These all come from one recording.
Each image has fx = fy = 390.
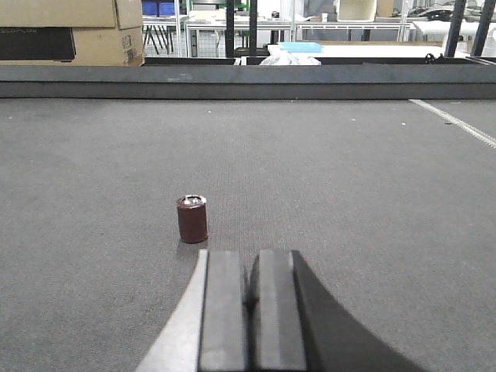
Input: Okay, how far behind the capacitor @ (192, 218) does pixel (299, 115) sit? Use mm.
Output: 425
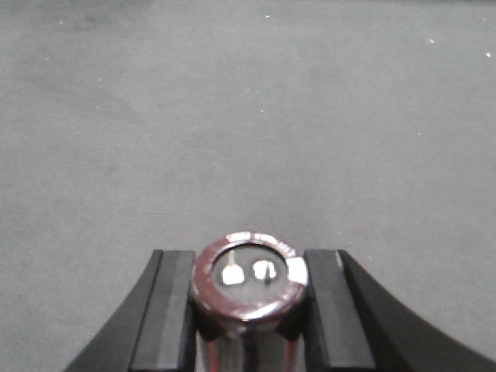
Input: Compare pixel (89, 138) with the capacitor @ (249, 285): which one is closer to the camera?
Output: capacitor @ (249, 285)
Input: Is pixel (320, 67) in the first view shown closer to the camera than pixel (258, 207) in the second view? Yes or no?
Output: no
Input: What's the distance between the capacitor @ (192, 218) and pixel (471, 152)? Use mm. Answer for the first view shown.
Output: 481
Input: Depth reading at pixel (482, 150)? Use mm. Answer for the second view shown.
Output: 553
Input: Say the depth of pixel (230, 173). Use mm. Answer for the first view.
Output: 553
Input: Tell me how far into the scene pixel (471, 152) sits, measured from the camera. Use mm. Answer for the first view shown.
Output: 622
